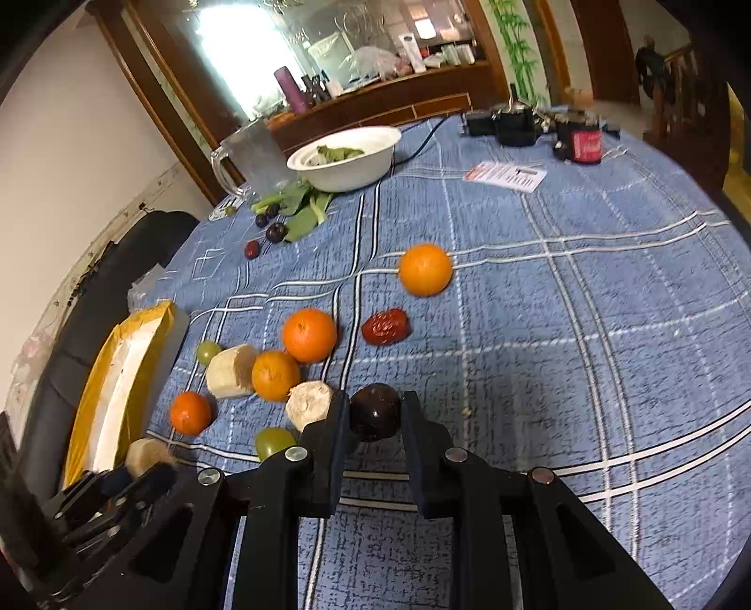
Would the dark brown round fruit near (375, 417) need a longer hook than the red date to pull it in to the camera?
Answer: no
If the camera moved only as far as the red date is away, would it still fall short of the dark brown round fruit near (375, 417)?
Answer: no
